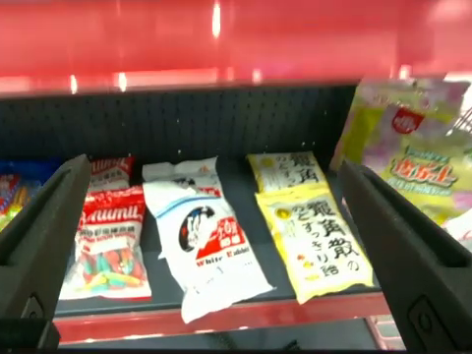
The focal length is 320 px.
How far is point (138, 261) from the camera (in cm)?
46.1
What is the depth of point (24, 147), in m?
0.56
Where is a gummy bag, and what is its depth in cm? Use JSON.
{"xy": [106, 274], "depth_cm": 43.9}
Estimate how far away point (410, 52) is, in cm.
15.3
